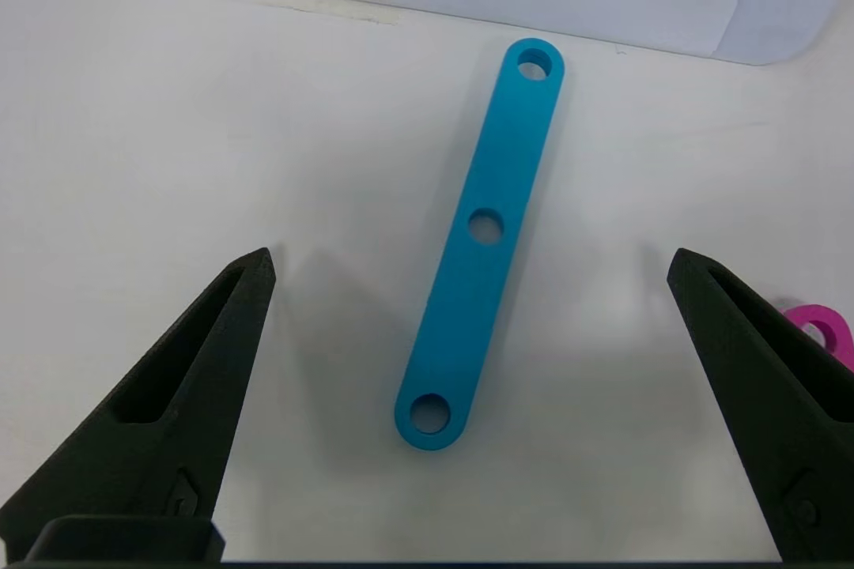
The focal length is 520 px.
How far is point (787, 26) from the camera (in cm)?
16.1
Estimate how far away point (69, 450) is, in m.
0.07
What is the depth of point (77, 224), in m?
0.14
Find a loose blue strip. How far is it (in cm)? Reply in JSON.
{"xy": [477, 245], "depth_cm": 13.9}
